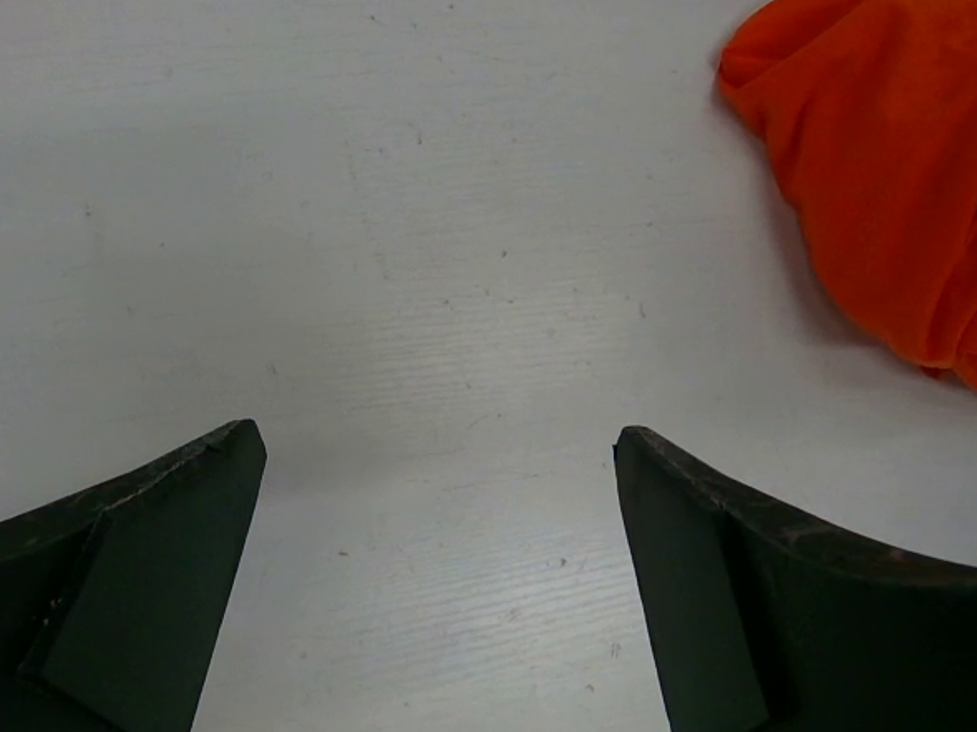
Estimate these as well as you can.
How far forward, along the gripper's axis, is the fabric near (x=866, y=73) from the tips of the jaws? Reply in plain English.
Answer:
About 18.0 cm along the axis.
How much do the fingers need to go left or right to get in line with the fabric near (x=866, y=73)? Reply in plain English.
Answer:
It's 17.2 cm to the right.
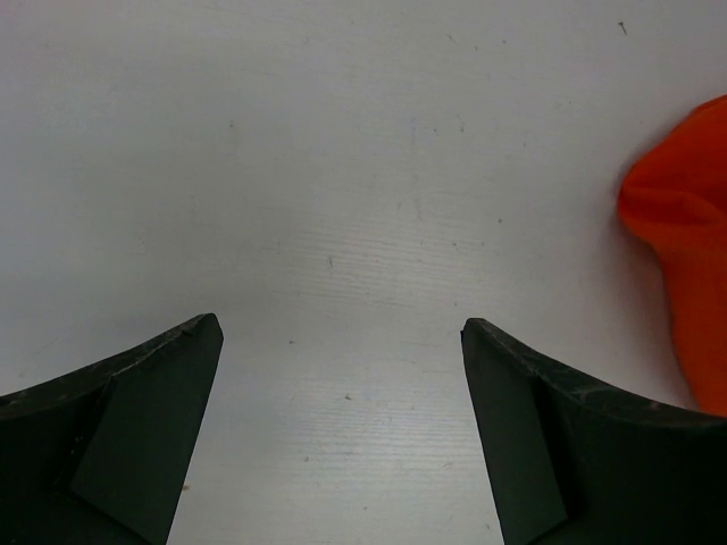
How far forward, along the gripper's axis, is the fabric near (x=673, y=198) from the tips of the jaws? Reply in plain English.
Answer:
About 13.7 cm along the axis.
How much do the fingers need to go left or right to get in line with the fabric near (x=673, y=198)? Reply in plain English.
Answer:
It's 20.7 cm to the right.
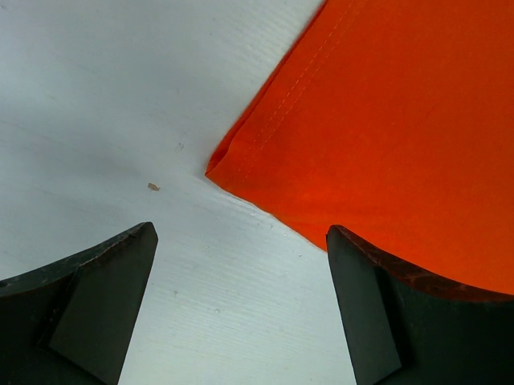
How far forward, along the gripper's axis, is the fabric near (x=377, y=132) from the tips of the jaws? Reply in plain English.
Answer:
About 6.3 cm along the axis.
How much do the fingers need to go left or right to get in line with the fabric near (x=377, y=132)? Reply in plain English.
Answer:
It's 7.9 cm to the right.
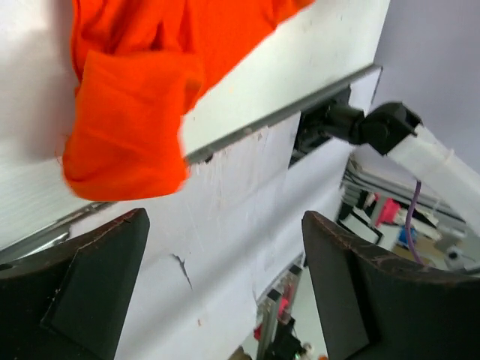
How far forward, along the gripper's axis, is the fabric near (x=147, y=56) from the tips of the jaws? Reply in plain English.
Answer:
About 8.9 cm along the axis.
How much do the fingers need to go left or right to get in line with the fabric near (x=147, y=56)? Reply in plain English.
Answer:
It's 4.8 cm to the left.
